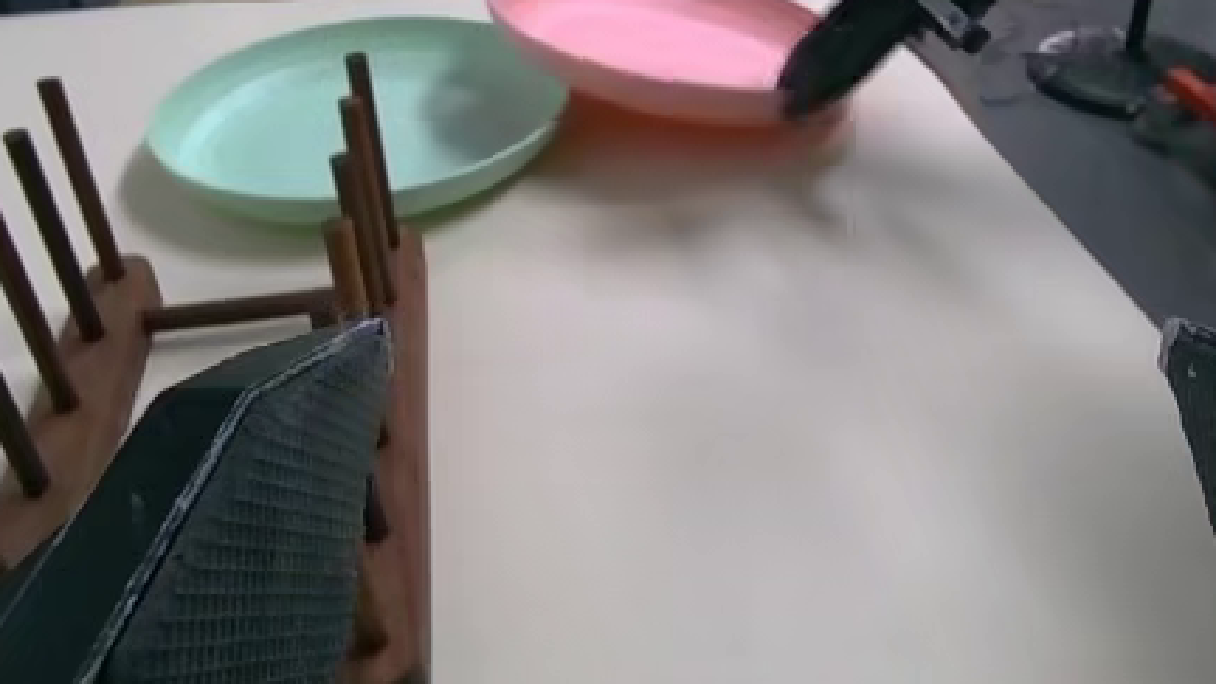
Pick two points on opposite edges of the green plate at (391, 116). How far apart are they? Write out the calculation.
Physical size ≈ 18.9 cm
Endpoints: (149, 134), (565, 104)
Size in pixels = sqrt((565 - 149)^2 + (134 - 104)^2) = 417 px
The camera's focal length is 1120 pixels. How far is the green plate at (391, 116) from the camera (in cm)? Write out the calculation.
Distance = focal length * physical size / size in pixels = 1120 * 18.9 / 417 = 50.8 cm
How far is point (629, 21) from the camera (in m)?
0.61
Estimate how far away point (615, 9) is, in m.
0.61
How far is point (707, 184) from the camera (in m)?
0.50
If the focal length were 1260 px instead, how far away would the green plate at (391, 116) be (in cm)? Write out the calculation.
Distance = focal length * physical size / size in pixels = 1260 * 18.9 / 417 = 57.1 cm
